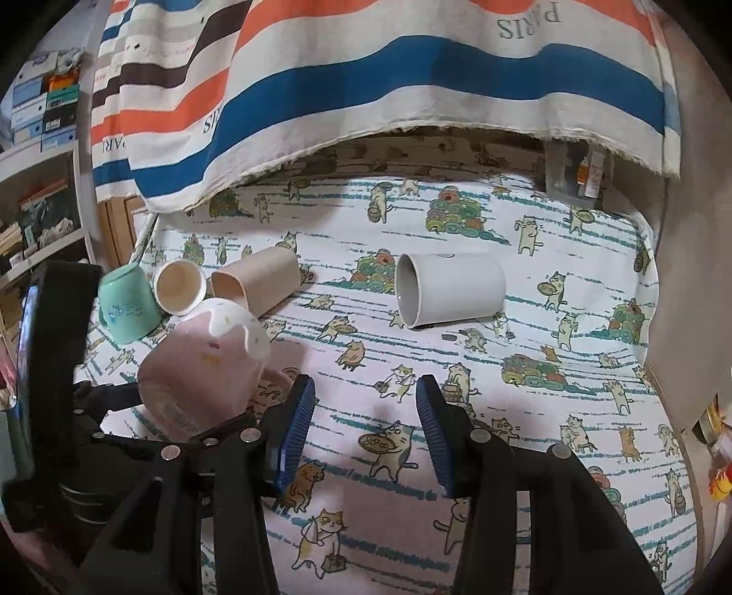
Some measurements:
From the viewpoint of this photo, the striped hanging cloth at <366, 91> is 10.0 inches away.
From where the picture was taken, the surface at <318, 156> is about 18.5 inches away.
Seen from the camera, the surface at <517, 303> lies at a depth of 12.9 inches.
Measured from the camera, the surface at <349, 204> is 14.3 inches away.
